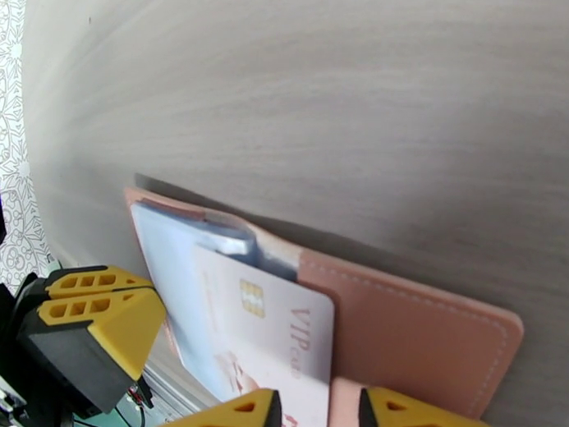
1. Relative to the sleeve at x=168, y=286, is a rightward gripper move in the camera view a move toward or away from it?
Away from
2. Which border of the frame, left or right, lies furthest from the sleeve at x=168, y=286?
Right
